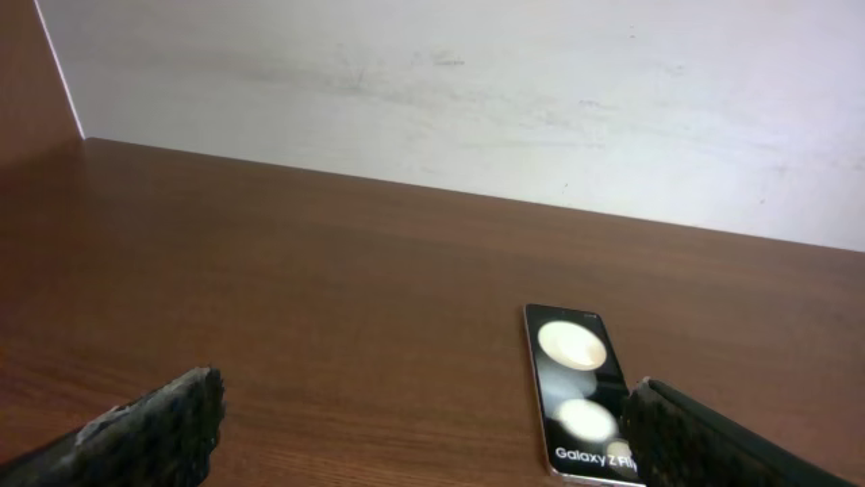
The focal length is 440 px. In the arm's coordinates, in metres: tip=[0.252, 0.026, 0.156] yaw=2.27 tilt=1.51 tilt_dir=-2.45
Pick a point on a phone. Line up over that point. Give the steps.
Phone: pixel (581, 386)
Where the gripper would land: below the image
Error right in the image ~ 0.130 m
Error up in the image ~ 0.166 m
Image right, in the arm's axes = (cos(yaw), sin(yaw)) = (cos(2.27), sin(2.27)) = (-0.644, 0.765)
Image up, in the arm's axes = (-sin(yaw), cos(yaw)) = (-0.765, -0.644)
Move = error right * image right + error up * image up = 0.130 * (-0.644, 0.765) + 0.166 * (-0.765, -0.644) = (-0.211, -0.007) m
New position = tip + move = (0.252, 0.026) + (-0.211, -0.007) = (0.041, 0.019) m
Length of the move = sqrt((-0.211)**2 + (-0.007)**2) = 0.211 m
Already lined up (within 0.02 m)? 0.211 >= 0.02, so no
